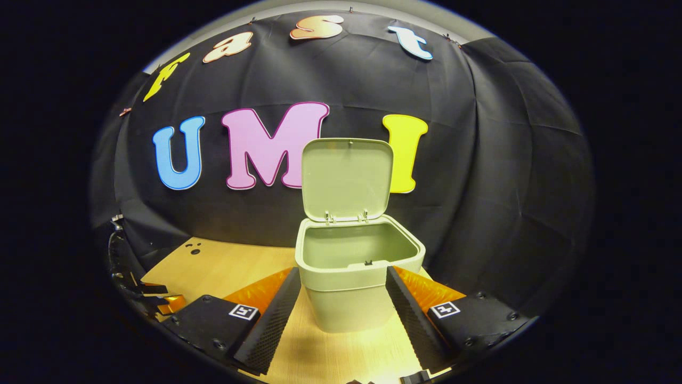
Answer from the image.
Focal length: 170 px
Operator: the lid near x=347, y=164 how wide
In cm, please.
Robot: Close to 19.0 cm.
